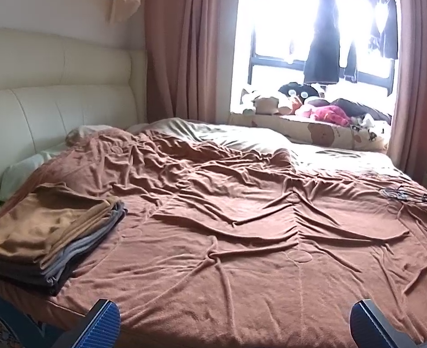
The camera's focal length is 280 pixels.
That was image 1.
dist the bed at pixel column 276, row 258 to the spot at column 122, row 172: 63 centimeters
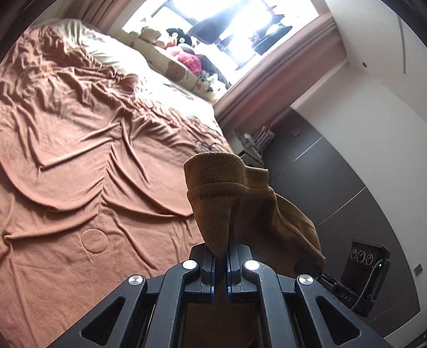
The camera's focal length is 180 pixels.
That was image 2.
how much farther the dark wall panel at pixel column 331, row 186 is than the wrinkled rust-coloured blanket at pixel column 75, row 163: 107 centimeters
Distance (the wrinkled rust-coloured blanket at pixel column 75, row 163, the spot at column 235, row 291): 45 centimeters
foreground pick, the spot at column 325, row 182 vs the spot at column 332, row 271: the spot at column 332, row 271
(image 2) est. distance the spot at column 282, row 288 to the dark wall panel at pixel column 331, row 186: 174 centimeters
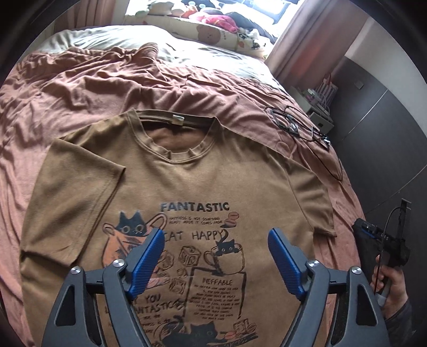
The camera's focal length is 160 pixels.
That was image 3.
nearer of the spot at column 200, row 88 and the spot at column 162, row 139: the spot at column 162, row 139
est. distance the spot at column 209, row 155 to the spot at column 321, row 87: 155 centimeters
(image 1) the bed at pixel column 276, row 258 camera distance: 55 centimeters
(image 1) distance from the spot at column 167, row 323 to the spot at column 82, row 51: 146 centimeters
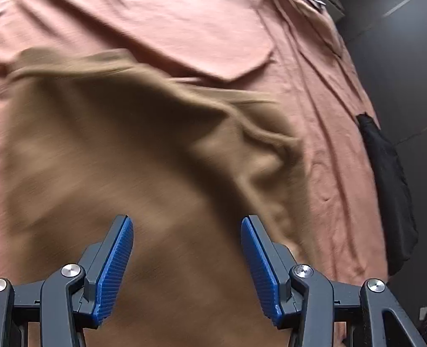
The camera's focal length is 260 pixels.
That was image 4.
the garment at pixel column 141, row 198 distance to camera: 17 centimeters
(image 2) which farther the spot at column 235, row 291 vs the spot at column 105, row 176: the spot at column 105, row 176
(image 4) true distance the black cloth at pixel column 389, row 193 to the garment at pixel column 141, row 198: 53 centimeters
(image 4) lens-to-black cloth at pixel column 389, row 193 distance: 47 centimeters
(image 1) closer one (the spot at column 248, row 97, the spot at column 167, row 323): the spot at column 167, row 323
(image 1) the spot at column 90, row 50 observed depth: 137 centimeters
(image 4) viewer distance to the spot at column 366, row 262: 37 centimeters
